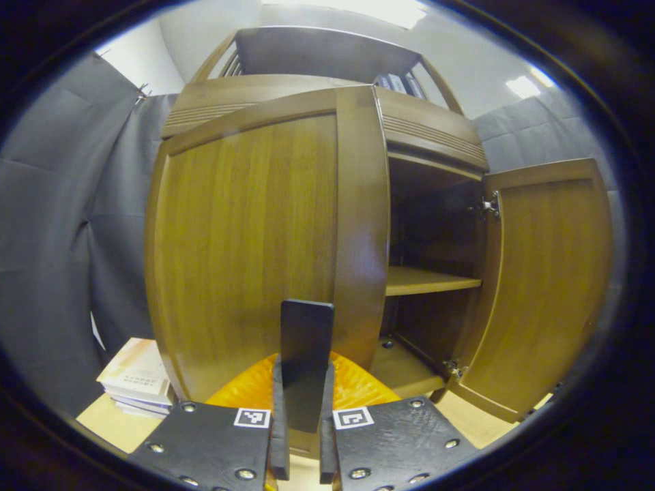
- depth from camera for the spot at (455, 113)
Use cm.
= 35.0
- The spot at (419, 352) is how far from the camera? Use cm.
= 53.5
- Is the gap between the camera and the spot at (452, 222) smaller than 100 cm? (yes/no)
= Yes
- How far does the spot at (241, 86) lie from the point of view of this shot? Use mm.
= 261
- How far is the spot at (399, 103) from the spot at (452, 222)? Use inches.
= 13.2
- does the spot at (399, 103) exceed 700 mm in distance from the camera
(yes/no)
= No
